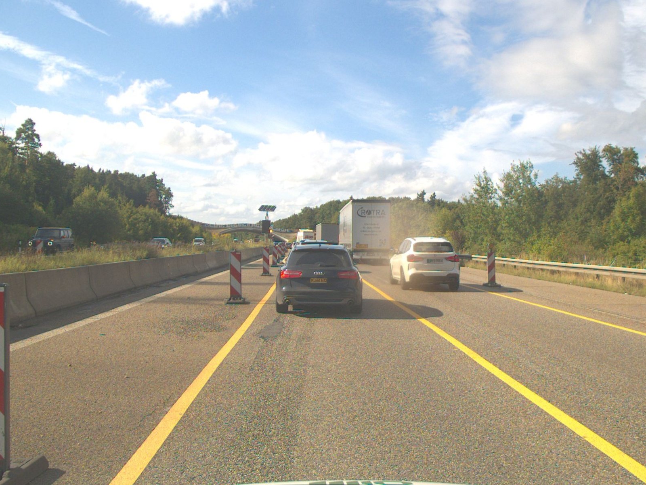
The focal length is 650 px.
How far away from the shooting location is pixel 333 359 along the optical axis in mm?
8545

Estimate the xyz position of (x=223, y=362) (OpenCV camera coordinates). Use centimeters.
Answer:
(-127, 146, 836)

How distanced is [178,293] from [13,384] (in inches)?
585

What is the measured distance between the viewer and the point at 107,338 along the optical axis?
33.2 ft

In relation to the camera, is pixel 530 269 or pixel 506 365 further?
pixel 530 269

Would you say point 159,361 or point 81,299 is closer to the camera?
point 159,361

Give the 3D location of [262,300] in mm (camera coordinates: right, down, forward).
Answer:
(-1552, 1401, 16647)

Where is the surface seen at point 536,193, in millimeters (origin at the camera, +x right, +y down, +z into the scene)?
(21669, -4695, 65933)

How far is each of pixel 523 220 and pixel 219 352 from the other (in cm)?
6167

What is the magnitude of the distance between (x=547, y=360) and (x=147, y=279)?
15569 mm

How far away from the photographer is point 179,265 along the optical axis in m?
26.6

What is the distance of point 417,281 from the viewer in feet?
67.2

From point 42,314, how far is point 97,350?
14.9 feet

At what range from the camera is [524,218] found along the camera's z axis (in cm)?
6612

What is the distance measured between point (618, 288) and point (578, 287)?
1.49 meters

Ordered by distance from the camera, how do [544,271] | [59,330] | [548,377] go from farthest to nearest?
1. [544,271]
2. [59,330]
3. [548,377]

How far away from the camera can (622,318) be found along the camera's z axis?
43.7ft

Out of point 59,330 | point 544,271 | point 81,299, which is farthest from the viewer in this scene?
point 544,271

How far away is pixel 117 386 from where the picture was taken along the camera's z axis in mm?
6903

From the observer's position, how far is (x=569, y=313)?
14.1 meters

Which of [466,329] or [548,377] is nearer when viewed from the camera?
[548,377]

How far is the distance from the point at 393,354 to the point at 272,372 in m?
1.89

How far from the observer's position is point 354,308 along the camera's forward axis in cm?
1373
